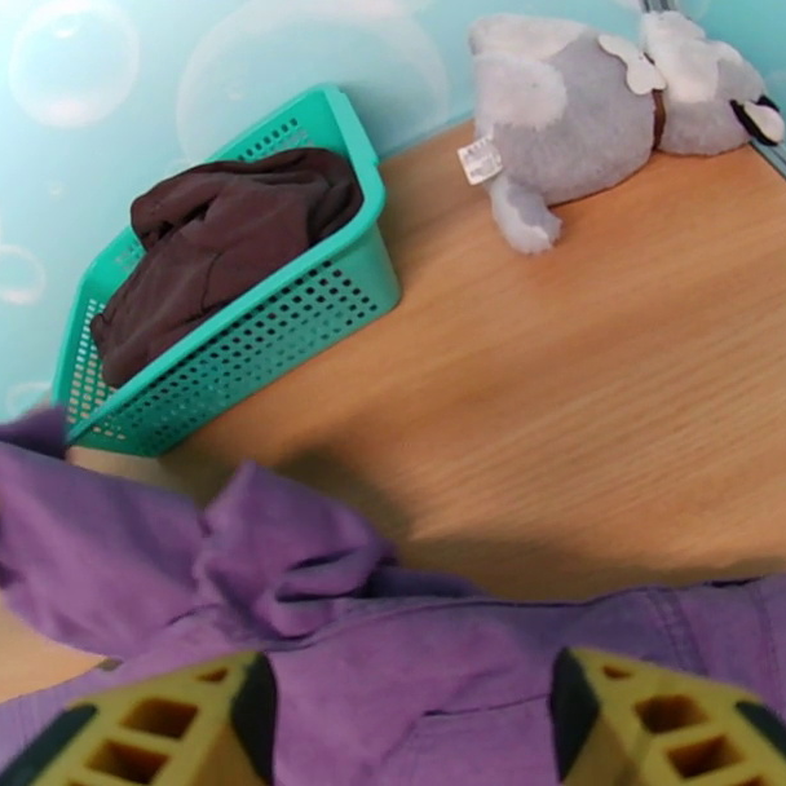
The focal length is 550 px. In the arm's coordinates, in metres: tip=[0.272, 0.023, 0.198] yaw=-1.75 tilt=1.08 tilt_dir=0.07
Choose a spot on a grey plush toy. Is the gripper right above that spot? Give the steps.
Grey plush toy: at (578, 105)
Spot straight below the gripper: (578, 682)
Offset right in the image ≈ 0.072 m
Offset up in the image ≈ 0.308 m
Image right, in the arm's axes = (cos(yaw), sin(yaw)) = (cos(-1.75), sin(-1.75)) = (-0.178, -0.984)
Image up, in the arm's axes = (-sin(yaw), cos(yaw)) = (0.984, -0.178)
Move = offset right · image right + offset up · image up = 0.072 · (-0.178, -0.984) + 0.308 · (0.984, -0.178) = (0.290, -0.126) m
Target = tip + move = (0.272, 0.023) + (0.290, -0.126) = (0.562, -0.103) m
Length of the move = √(0.290² + (-0.126)²) = 0.316 m
Lined up (within 0.02 m)? 0.316 ≥ 0.02, so no
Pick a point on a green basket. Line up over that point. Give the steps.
Green basket: at (338, 287)
Spot straight below the gripper: (578, 682)
Offset right in the image ≈ -0.112 m
Offset up in the image ≈ 0.243 m
Image right, in the arm's axes = (cos(yaw), sin(yaw)) = (cos(-1.75), sin(-1.75)) = (-0.178, -0.984)
Image up, in the arm's axes = (-sin(yaw), cos(yaw)) = (0.984, -0.178)
Move = offset right · image right + offset up · image up = -0.112 · (-0.178, -0.984) + 0.243 · (0.984, -0.178) = (0.259, 0.067) m
Target = tip + move = (0.272, 0.023) + (0.259, 0.067) = (0.531, 0.090) m
Length of the move = √(0.259² + 0.067²) = 0.268 m
Lined up to begin with (within 0.02 m)? 0.268 ≥ 0.02, so no
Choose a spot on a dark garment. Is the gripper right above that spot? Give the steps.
Dark garment: at (226, 223)
Spot straight below the gripper: (578, 682)
Offset right in the image ≈ -0.176 m
Offset up in the image ≈ 0.289 m
Image right, in the arm's axes = (cos(yaw), sin(yaw)) = (cos(-1.75), sin(-1.75)) = (-0.178, -0.984)
Image up, in the arm's axes = (-sin(yaw), cos(yaw)) = (0.984, -0.178)
Move = offset right · image right + offset up · image up = -0.176 · (-0.178, -0.984) + 0.289 · (0.984, -0.178) = (0.316, 0.122) m
Target = tip + move = (0.272, 0.023) + (0.316, 0.122) = (0.588, 0.145) m
Length of the move = √(0.316² + 0.122²) = 0.339 m
Lined up (within 0.02 m)? 0.339 ≥ 0.02, so no
